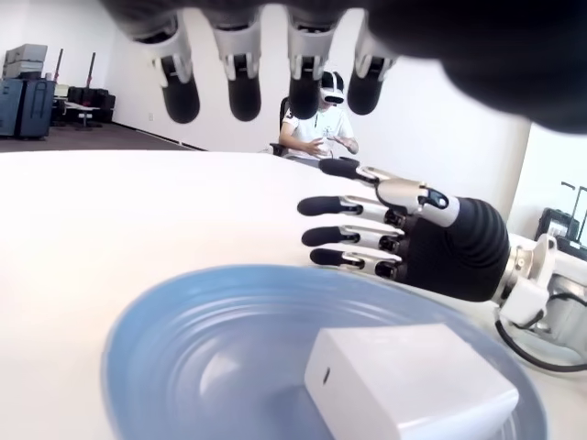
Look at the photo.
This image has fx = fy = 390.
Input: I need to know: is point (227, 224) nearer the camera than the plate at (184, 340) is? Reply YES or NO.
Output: NO
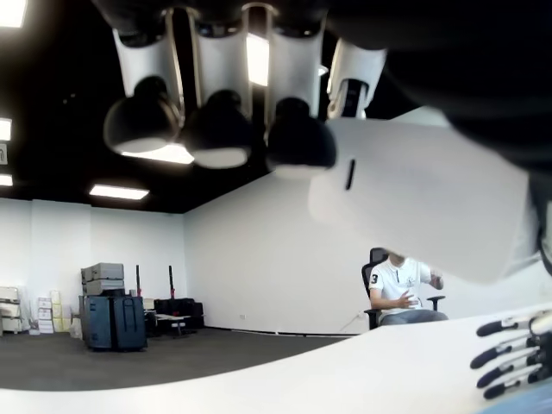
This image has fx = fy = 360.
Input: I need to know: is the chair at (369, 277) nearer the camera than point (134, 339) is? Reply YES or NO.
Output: YES
